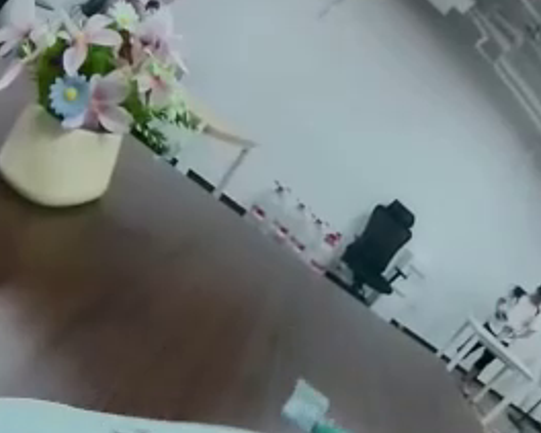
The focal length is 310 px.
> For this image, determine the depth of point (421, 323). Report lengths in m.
Point (421, 323) sits about 3.30m away.
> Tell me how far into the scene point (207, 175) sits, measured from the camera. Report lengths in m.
Around 3.68m.
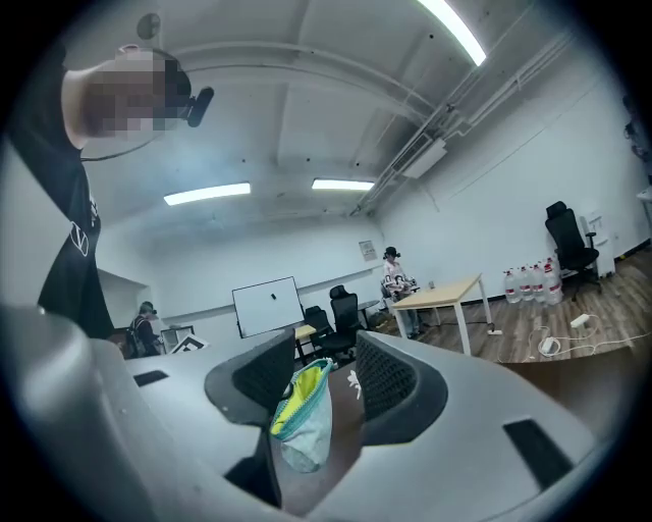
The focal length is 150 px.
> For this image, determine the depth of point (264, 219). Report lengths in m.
Point (264, 219) sits about 3.47m away.
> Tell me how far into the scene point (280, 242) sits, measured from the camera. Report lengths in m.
Around 3.50m.
